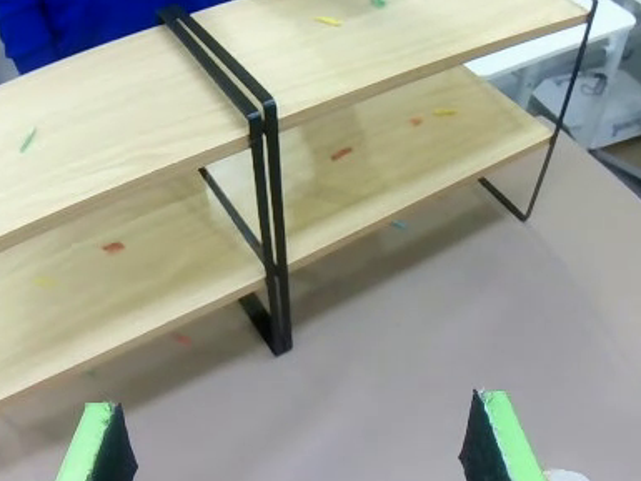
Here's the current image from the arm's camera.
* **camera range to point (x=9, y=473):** 597 mm.
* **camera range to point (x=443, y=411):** 668 mm.
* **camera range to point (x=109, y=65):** 507 mm.
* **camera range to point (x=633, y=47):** 2709 mm.
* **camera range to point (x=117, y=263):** 594 mm.
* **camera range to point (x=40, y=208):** 394 mm.
